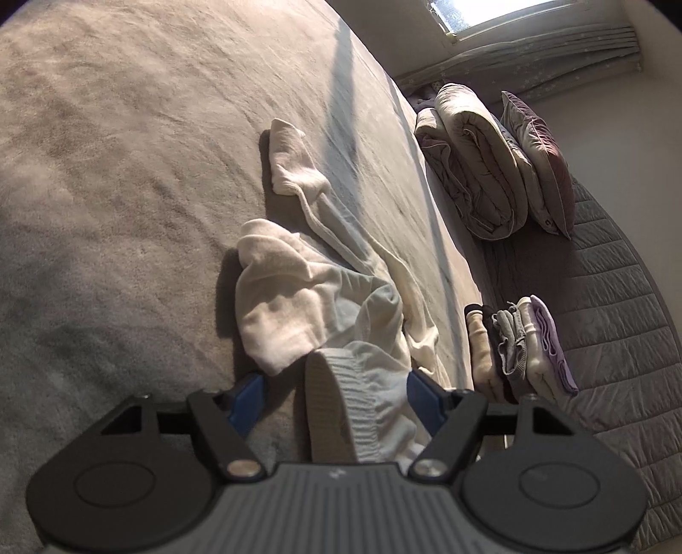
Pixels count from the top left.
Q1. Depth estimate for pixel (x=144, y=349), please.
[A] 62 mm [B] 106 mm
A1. [B] 106 mm

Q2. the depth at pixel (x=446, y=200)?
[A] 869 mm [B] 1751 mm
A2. [A] 869 mm

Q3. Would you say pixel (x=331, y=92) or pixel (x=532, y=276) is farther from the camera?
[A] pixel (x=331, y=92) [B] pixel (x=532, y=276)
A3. [B] pixel (x=532, y=276)

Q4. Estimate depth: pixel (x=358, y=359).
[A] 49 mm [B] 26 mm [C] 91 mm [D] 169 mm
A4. [D] 169 mm

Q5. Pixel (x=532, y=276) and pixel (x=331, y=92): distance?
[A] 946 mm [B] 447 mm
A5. [A] 946 mm

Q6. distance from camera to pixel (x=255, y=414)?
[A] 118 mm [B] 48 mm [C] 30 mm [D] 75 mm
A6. [A] 118 mm

